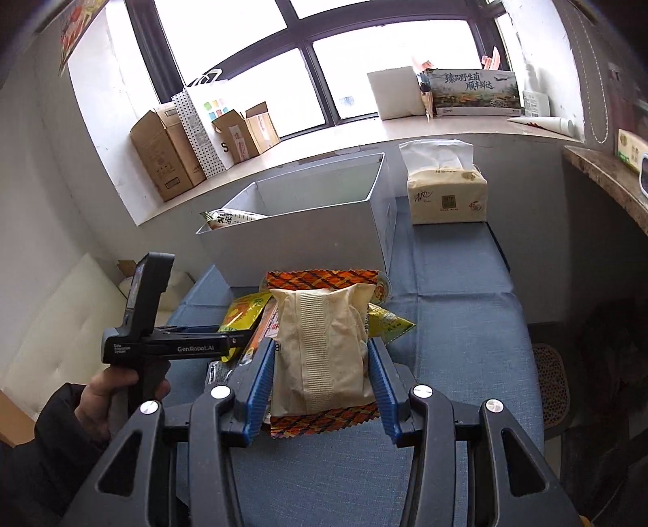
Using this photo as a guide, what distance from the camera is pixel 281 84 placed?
2.730 ft

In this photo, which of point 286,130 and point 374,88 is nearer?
point 374,88

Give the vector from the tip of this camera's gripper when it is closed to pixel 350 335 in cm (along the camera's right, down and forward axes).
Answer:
(1.4, -1.0, -0.9)

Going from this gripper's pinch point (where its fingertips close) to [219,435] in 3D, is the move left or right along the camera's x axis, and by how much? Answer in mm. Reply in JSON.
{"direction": "left", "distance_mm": 29}

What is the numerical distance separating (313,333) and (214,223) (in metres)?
0.293

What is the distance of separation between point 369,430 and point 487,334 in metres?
0.155

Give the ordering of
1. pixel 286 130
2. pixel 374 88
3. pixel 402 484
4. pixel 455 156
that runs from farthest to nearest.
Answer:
1. pixel 286 130
2. pixel 374 88
3. pixel 455 156
4. pixel 402 484

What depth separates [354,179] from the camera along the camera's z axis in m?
0.435

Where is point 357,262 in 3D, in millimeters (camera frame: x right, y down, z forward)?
(48, -23, 312)

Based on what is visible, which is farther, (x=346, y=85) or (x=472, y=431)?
(x=346, y=85)

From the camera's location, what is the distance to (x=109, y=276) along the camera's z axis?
1.066m

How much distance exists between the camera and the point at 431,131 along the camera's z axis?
0.416 m

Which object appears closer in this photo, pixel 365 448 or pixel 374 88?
pixel 365 448

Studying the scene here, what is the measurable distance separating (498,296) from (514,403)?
13.3 centimetres

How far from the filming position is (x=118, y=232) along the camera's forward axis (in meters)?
0.892

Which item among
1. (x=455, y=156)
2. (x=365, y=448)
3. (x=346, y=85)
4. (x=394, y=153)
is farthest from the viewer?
(x=346, y=85)

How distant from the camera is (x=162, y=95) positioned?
838mm

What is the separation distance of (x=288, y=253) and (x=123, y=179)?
0.939m

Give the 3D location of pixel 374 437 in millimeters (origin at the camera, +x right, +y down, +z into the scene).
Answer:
(48, 138, 185)

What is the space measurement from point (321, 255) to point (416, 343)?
16.0cm

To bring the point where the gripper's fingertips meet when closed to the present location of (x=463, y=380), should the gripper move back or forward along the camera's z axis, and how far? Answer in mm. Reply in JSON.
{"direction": "forward", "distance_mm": 64}

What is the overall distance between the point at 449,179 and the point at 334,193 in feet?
0.727

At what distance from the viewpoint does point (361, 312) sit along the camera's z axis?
0.429ft

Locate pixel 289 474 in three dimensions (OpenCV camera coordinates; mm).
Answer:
(-27, 177, 177)

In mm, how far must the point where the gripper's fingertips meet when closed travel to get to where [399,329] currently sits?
130

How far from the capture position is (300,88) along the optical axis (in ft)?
2.731

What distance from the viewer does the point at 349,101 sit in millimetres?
838
